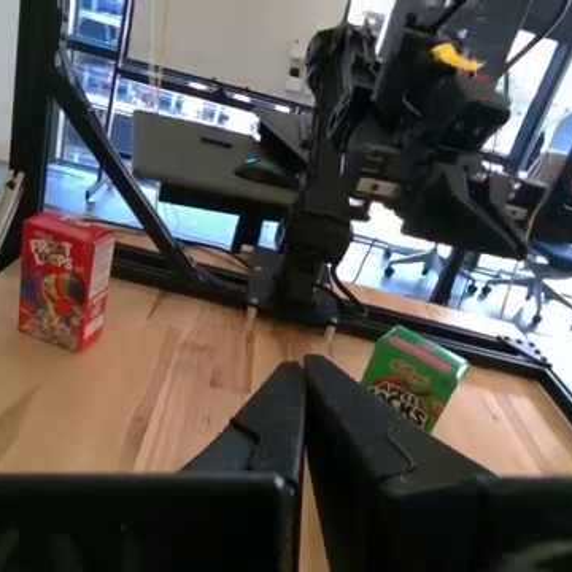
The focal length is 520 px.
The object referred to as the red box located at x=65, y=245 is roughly 13cm long.
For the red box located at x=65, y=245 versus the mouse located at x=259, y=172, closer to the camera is the red box.
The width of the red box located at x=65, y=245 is 8cm.
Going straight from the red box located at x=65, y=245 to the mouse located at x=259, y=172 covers 62cm.
